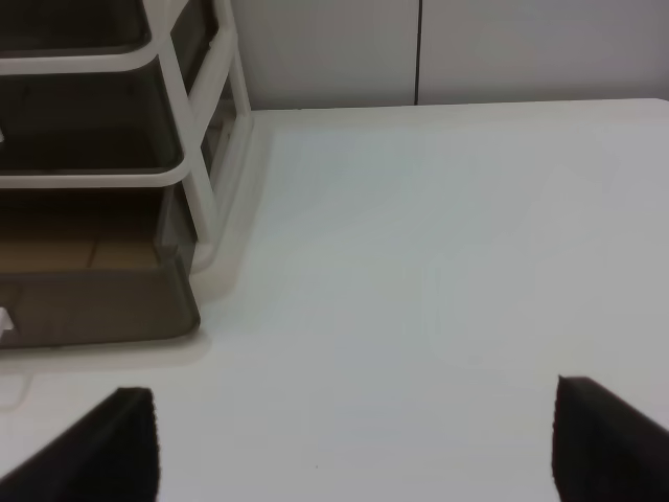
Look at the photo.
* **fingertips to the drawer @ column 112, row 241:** 0.375 metres
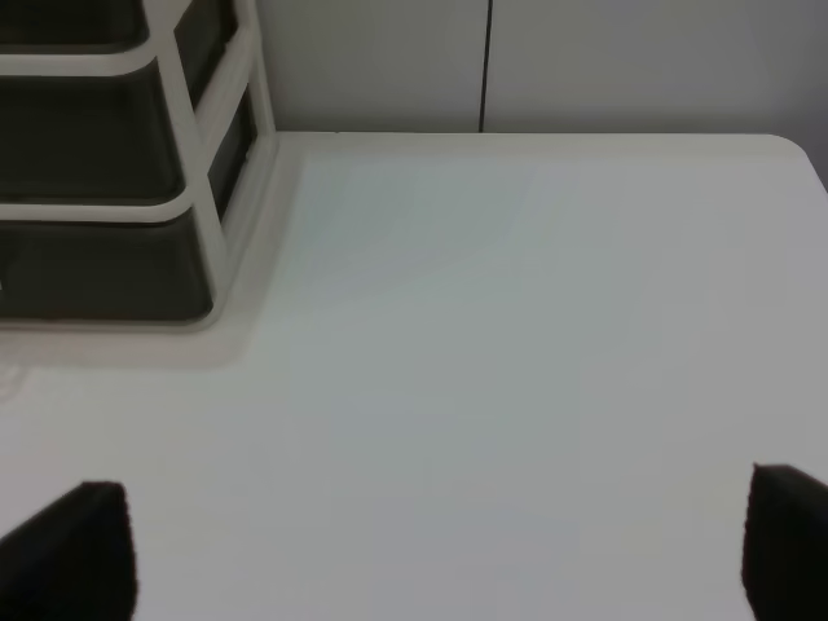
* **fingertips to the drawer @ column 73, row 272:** 0.414 metres
